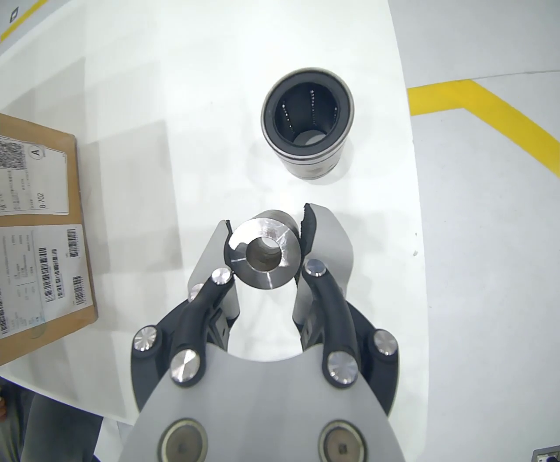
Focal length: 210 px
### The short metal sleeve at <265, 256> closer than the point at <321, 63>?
Yes.

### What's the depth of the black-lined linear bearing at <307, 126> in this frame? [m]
0.167 metres.

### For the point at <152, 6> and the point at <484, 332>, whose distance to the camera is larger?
The point at <484, 332>.

